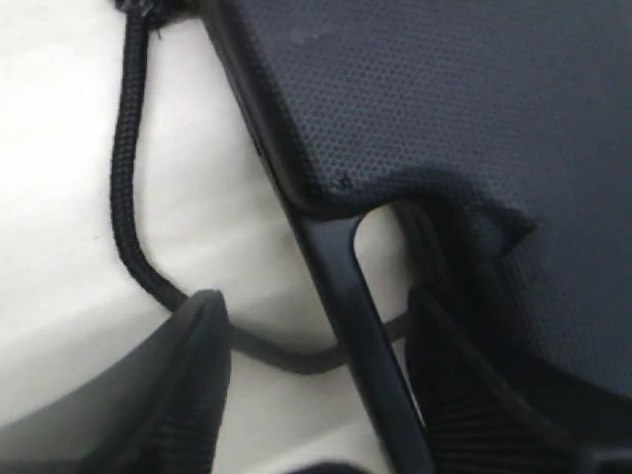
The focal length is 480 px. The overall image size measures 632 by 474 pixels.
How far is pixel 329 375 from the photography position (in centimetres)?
18.3

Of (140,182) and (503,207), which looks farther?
(140,182)

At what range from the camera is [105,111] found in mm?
162

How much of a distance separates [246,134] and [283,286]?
2.22 inches

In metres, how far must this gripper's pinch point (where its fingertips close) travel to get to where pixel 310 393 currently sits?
0.072

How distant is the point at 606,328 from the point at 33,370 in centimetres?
17.7

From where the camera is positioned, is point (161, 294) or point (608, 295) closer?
point (608, 295)

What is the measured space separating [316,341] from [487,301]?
0.233ft

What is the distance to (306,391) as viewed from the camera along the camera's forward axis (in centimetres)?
18.2

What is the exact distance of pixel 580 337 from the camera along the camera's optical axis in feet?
0.436

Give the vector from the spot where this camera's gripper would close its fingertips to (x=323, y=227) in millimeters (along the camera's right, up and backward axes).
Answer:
(1, 28, -12)

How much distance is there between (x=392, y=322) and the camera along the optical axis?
0.186 metres

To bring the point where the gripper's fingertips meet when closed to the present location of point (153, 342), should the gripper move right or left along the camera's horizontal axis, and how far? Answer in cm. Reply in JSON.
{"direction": "left", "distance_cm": 3.1}

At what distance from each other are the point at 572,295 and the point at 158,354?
0.351 feet

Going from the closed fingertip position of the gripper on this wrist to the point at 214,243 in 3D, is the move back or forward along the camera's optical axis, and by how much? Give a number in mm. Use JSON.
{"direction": "forward", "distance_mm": 52}

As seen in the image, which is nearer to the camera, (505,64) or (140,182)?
(505,64)

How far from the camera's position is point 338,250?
0.133 m

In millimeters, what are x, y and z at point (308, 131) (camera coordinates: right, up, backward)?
(-1, 21, -120)

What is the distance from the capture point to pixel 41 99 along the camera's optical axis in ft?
0.520

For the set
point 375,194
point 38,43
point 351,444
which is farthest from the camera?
point 351,444

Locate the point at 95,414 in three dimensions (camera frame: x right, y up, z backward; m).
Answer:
(-0.029, -0.027, -0.066)

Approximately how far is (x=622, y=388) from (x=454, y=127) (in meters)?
0.087

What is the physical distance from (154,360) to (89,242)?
0.316ft

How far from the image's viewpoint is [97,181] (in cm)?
16.3

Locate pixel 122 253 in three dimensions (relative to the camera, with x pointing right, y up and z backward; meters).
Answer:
(-0.064, -0.013, -0.163)

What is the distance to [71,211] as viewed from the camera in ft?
0.533

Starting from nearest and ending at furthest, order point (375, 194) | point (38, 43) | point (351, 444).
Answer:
point (375, 194) → point (38, 43) → point (351, 444)
